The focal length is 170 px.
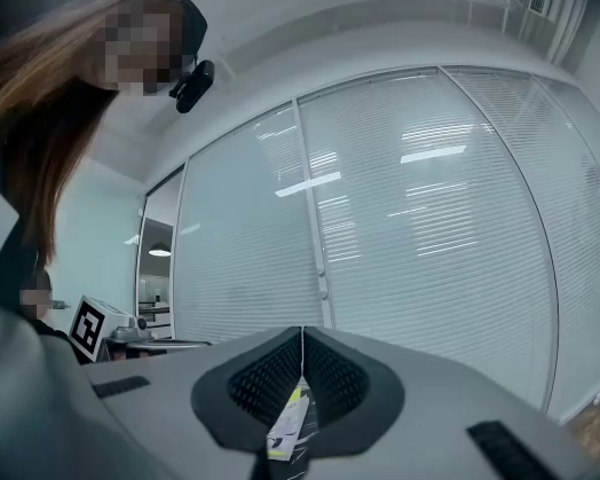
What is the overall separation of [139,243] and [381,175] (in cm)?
233.6

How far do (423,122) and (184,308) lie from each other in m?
1.786

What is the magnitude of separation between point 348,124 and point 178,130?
83.10 inches

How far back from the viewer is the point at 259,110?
3.749 ft

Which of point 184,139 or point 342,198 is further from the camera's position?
point 184,139

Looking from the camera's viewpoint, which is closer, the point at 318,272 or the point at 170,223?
the point at 318,272

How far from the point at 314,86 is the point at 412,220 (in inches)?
44.72

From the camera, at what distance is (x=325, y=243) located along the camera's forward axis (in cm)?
75.3

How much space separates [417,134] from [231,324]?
1366mm

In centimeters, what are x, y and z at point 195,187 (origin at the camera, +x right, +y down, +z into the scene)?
(-81.2, -41.2, 119.6)

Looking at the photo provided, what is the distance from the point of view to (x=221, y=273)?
3.006 ft

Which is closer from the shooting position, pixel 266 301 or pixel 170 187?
pixel 266 301

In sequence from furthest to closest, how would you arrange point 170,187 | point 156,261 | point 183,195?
point 156,261 > point 170,187 > point 183,195

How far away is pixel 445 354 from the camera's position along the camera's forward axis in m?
0.469

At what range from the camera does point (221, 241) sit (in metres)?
0.965

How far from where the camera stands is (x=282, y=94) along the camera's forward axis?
110.3 cm

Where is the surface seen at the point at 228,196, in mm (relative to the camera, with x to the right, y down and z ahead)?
(-449, -275, 1026)

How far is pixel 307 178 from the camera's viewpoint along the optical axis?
84.2 centimetres

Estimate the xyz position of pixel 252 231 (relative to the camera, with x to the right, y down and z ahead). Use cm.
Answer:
(-25.2, -4.3, 90.0)

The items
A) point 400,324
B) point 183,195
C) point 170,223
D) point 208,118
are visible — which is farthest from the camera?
point 170,223

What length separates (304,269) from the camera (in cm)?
76.0

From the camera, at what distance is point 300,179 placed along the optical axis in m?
0.869

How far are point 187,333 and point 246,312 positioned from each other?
0.544 meters
